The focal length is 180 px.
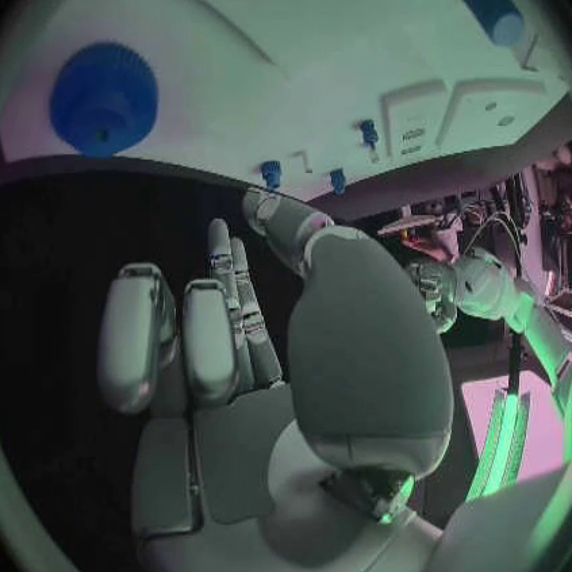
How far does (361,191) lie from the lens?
33.5cm

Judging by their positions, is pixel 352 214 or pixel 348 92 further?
pixel 352 214

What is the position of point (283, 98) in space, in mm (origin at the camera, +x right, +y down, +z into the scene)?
(-2, -100, 97)

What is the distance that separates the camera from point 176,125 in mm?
91

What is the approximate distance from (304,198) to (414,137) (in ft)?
0.662

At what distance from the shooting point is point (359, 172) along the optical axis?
239 millimetres

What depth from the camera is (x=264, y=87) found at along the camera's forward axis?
0.085 meters

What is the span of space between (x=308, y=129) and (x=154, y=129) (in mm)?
120

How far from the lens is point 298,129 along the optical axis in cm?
13.2

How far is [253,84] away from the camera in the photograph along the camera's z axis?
0.081m

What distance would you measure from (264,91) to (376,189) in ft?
1.080

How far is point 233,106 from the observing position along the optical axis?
0.308ft

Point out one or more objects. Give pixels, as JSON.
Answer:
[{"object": "blue gear", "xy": [100, 91]}]

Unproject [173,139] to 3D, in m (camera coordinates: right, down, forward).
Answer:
(-0.083, -0.086, 0.103)

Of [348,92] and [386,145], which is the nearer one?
[348,92]

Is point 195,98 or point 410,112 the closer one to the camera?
point 195,98

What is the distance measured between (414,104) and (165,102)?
0.175 metres

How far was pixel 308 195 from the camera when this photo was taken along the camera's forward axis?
306mm
